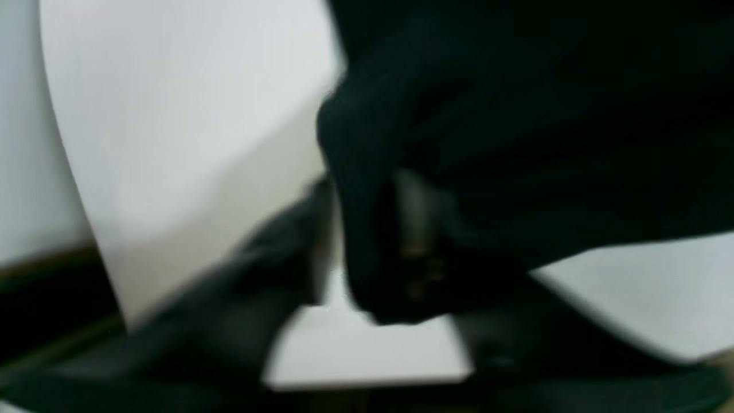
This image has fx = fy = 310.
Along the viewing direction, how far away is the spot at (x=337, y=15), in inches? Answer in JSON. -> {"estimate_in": 6.5}
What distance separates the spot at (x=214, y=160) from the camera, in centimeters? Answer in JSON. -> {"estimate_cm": 21.6}
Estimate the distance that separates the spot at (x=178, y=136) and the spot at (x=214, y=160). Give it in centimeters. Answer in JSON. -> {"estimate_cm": 3.5}
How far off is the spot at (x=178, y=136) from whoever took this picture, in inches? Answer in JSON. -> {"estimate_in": 8.7}
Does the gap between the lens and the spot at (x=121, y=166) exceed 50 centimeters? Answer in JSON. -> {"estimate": false}
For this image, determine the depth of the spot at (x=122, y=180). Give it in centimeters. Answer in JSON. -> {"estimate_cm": 25.2}
